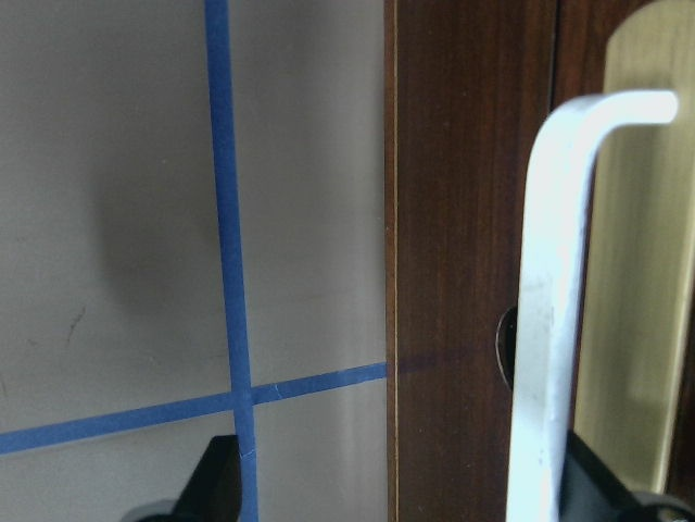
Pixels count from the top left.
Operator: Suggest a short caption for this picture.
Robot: Pale handle beside a blue-taped surface
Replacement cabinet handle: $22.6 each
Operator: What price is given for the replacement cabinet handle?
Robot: $22.6 each
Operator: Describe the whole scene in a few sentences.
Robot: A close view shows dark brown wood-grain panels beside a plain grey surface marked with crossing strips of blue tape. A pale, bent bar that looks like a handle stands out in front of a gold-coloured plate on the right. Dark gripper parts show along the bottom edge.
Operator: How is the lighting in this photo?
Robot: Fairly dim, with a bright pale bar
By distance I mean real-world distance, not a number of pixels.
Operator: How far is the spot at pixel (593,274) from the spot at pixel (665,153)?
Robot: About 3.7 cm.
